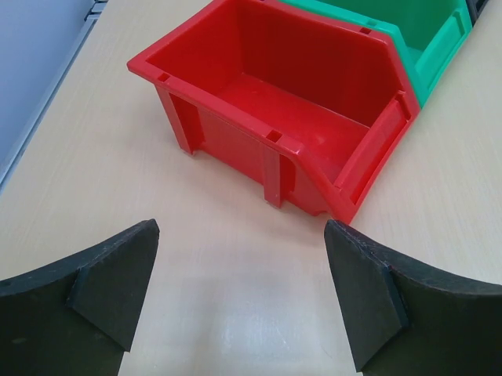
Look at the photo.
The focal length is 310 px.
What direction, left or right, puts the gripper in line with the green bin at (427, 30)?
Right
Compared with the jaws, is the red bin at (295, 95) on the left or the right?
Right
How deep is the green bin at (427, 30) relative to the fingertips, in the gripper's pointing direction?
Around 0.221 meters
How far away does the red bin at (295, 95) sit from the point where this was shot?
Around 0.287 meters
